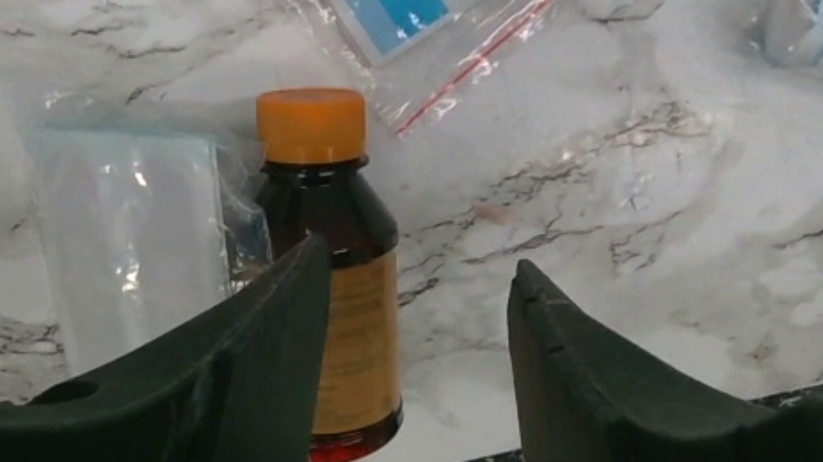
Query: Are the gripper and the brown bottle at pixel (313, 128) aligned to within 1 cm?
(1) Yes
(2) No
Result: (2) No
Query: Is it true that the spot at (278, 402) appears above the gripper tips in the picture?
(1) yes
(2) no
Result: (2) no
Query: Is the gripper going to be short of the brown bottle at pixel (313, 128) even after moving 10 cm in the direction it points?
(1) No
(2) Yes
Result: (1) No
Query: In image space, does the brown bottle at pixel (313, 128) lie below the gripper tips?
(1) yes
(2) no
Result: (2) no
